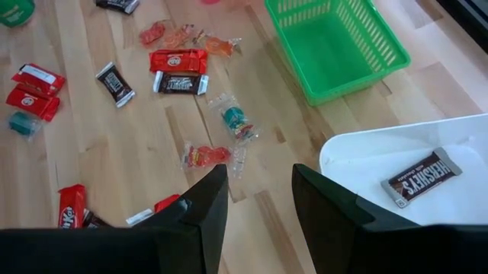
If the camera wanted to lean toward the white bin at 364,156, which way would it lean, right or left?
Right.

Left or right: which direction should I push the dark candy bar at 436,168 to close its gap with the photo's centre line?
Left.

